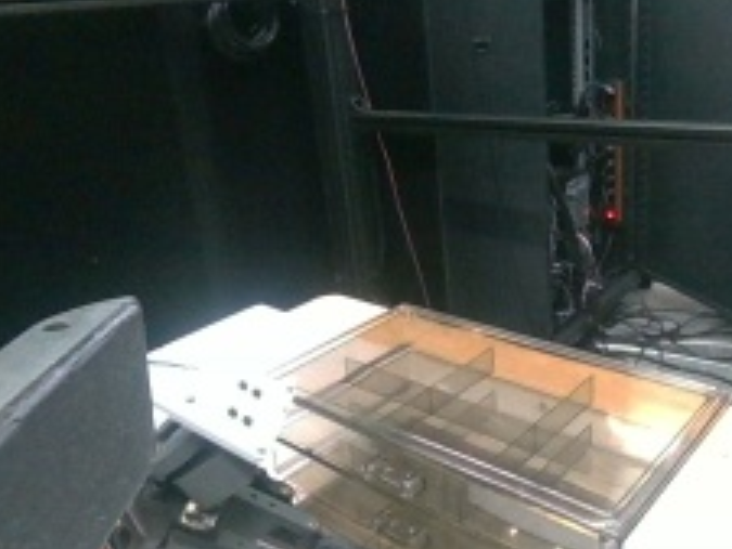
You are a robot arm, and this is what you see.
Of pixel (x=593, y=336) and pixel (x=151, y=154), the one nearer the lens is pixel (x=151, y=154).
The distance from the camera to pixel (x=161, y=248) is 1.36 metres.
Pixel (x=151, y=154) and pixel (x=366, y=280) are 0.55 metres apart.
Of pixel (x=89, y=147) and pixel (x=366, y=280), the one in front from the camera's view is pixel (x=89, y=147).
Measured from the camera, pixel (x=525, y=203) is 1.66 metres away.
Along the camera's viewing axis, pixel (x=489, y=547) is 0.32 metres out.
